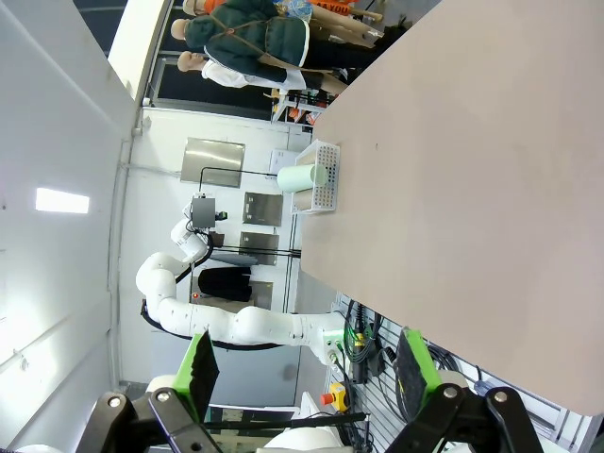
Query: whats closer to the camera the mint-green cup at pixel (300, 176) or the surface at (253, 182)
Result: The mint-green cup at pixel (300, 176).
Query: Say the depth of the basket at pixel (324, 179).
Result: Approximately 95 centimeters.
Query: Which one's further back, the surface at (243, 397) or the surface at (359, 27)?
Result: The surface at (243, 397).
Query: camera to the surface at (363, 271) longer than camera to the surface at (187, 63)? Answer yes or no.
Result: No.
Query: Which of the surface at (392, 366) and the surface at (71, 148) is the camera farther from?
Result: The surface at (71, 148).
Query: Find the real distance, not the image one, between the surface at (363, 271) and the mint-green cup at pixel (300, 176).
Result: Approximately 37 centimeters.
